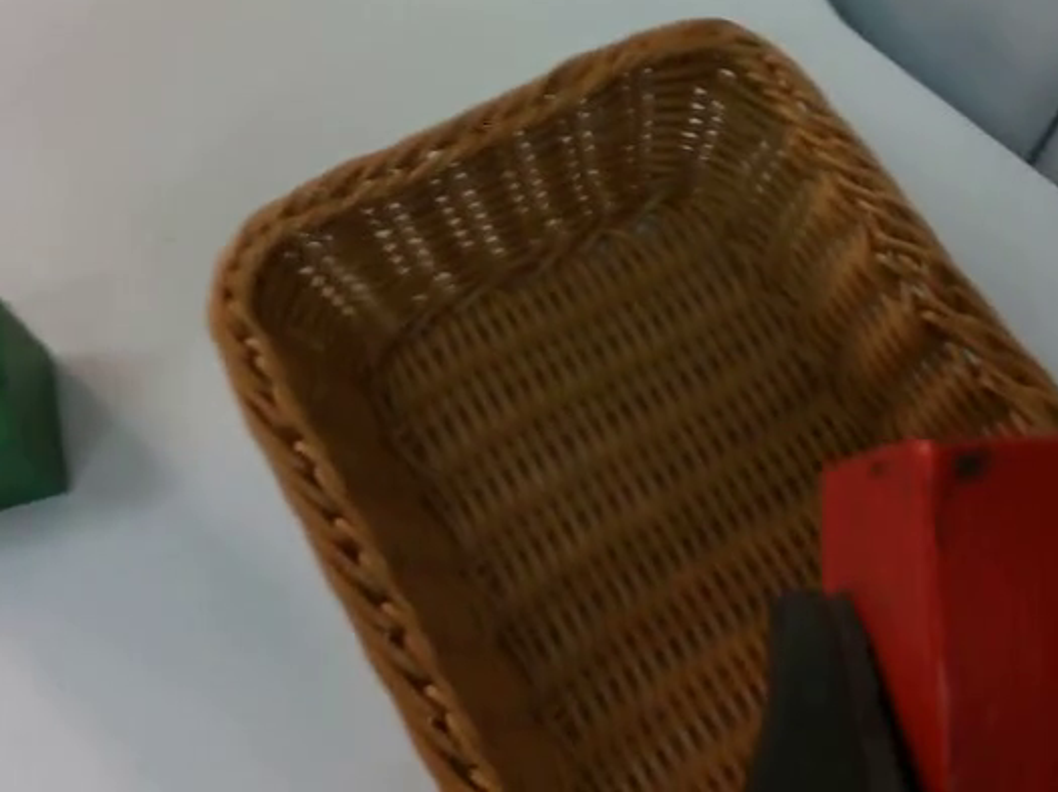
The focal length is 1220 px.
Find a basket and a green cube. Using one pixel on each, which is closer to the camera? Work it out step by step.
Basket: at (553, 351), depth ≈ 40.4 cm
Green cube: at (33, 472), depth ≈ 36.6 cm
Compare the depths: 36.6 < 40.4
Closer: green cube
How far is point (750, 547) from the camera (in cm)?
38.0
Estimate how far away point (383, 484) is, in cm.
35.6
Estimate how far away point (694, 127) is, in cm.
40.9
